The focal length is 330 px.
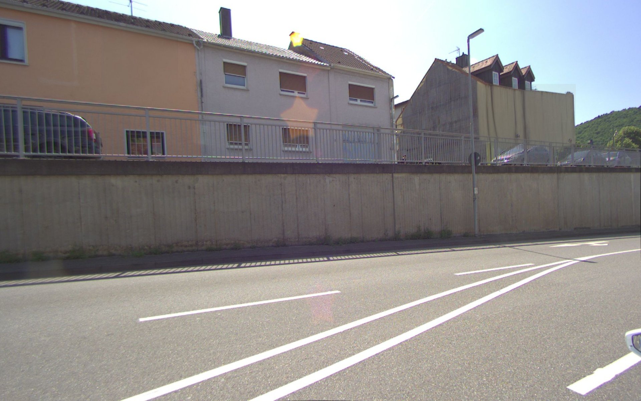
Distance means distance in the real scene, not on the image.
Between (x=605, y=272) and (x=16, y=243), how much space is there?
41.7 feet

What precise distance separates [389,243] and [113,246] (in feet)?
25.5

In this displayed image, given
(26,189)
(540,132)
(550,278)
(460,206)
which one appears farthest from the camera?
(540,132)

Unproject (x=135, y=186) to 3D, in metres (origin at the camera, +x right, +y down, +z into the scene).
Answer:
(-4.63, -0.37, 8.10)

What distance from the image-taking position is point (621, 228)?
2004cm

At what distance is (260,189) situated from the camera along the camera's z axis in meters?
9.70

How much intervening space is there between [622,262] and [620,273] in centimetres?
190

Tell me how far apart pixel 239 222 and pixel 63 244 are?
3.99 m

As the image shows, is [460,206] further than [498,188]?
No

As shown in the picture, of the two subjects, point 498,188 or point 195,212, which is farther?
point 498,188

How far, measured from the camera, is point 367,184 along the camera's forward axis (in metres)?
11.7

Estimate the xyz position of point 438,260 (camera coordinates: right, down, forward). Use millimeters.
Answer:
(2917, 1385, 8299)

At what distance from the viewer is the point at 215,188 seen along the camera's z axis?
908 centimetres

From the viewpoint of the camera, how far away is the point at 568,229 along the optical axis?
17.5 metres

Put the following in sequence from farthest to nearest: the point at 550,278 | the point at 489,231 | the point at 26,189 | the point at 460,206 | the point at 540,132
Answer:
the point at 540,132 > the point at 489,231 > the point at 460,206 > the point at 26,189 > the point at 550,278

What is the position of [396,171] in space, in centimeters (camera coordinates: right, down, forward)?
(277, -113, 1241)

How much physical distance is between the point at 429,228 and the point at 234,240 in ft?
25.8

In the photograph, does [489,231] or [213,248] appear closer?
[213,248]

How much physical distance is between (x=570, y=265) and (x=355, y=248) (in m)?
5.44

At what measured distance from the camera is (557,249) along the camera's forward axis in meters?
10.8

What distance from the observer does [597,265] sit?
801 cm

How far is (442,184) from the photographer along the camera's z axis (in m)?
13.7

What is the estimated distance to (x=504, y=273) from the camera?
22.5 feet
